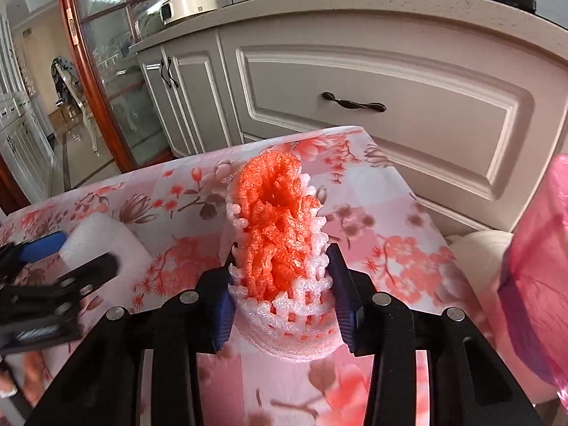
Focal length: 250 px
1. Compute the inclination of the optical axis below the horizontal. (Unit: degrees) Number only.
46
